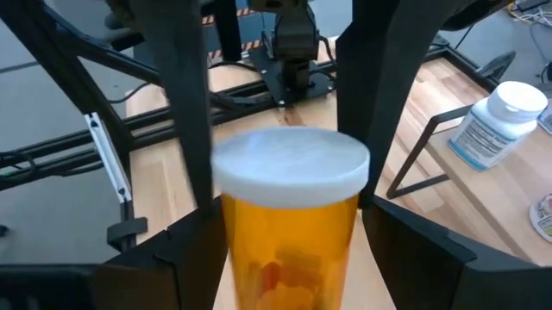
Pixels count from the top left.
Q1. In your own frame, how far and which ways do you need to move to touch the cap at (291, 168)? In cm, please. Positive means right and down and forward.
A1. (-0.6, -2.7, -2.9)

